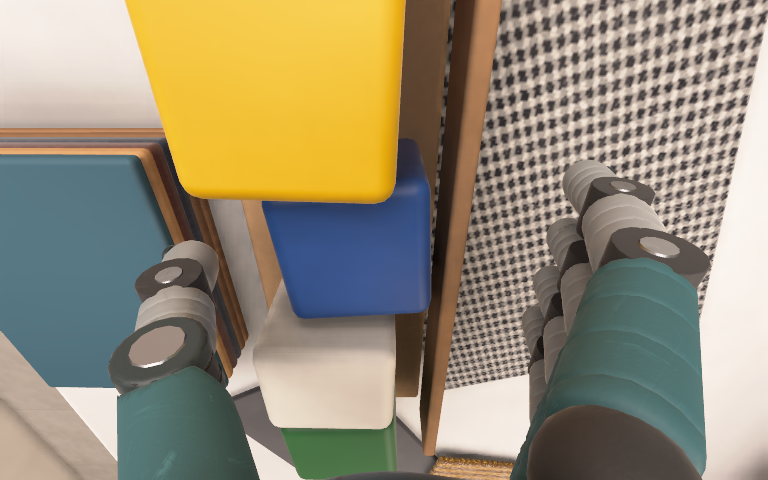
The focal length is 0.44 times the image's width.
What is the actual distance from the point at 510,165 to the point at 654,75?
2.92 inches

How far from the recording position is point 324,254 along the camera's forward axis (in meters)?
0.130

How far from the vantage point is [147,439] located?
0.234 feet

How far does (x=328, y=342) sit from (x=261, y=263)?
78 mm

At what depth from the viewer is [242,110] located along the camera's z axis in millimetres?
83

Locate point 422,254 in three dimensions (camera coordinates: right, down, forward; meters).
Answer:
(0.014, 0.005, 0.131)

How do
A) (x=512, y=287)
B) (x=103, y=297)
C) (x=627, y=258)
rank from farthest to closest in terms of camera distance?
(x=512, y=287), (x=103, y=297), (x=627, y=258)

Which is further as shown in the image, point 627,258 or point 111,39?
point 111,39

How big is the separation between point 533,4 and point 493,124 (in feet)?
0.169

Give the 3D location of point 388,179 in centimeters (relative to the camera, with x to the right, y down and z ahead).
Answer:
(0.1, -1.6, 9.4)

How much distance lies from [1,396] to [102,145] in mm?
2183

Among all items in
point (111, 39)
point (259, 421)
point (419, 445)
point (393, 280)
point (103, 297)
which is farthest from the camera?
point (419, 445)

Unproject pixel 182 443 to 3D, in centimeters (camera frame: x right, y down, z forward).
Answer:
(-4.0, 4.1, 7.0)

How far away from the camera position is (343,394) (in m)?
0.152

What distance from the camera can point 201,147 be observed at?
8.8cm

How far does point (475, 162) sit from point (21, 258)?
221 mm

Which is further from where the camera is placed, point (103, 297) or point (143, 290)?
point (103, 297)

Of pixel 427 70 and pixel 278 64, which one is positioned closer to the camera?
pixel 278 64

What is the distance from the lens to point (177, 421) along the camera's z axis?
7.4 centimetres

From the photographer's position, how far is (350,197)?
0.314 ft

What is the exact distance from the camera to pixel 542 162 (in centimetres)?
18.9

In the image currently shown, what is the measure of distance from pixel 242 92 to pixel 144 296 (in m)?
0.074

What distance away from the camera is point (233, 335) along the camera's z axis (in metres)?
0.242
